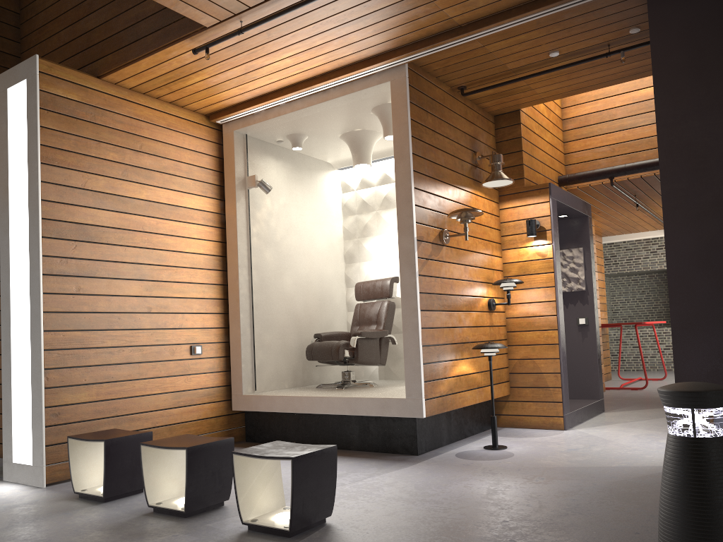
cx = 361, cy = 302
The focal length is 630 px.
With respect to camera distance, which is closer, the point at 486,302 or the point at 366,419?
the point at 366,419

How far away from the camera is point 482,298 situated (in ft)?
18.6

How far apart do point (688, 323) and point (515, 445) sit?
184cm

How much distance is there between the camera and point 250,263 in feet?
19.3

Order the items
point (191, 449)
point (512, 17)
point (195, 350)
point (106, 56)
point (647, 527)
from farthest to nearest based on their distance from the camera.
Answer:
point (195, 350) → point (106, 56) → point (512, 17) → point (191, 449) → point (647, 527)

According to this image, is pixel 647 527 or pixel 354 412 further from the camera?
pixel 354 412

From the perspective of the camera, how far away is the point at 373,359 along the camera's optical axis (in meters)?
5.94

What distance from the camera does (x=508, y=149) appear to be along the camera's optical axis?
611cm

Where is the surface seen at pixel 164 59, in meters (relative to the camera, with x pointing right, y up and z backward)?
(-1.46, 1.80, -4.64)

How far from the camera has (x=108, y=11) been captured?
4.85 metres

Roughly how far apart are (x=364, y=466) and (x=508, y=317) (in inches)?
92.4

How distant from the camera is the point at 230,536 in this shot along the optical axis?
3063mm

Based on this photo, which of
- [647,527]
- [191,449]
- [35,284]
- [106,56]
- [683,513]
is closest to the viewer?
[683,513]

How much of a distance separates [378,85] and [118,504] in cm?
354

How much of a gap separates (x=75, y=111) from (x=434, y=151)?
2788mm

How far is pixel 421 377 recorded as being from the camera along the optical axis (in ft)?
15.3

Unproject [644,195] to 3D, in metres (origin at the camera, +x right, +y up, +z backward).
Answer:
(3.49, 1.31, -7.69)

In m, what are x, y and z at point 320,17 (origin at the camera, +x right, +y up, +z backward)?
(-0.27, 1.88, -4.13)

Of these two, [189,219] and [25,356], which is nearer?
[25,356]

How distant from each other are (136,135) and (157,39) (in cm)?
93

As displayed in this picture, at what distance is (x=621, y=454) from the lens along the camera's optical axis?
15.0 feet

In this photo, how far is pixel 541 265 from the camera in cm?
590

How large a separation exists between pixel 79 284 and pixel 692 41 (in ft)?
14.6
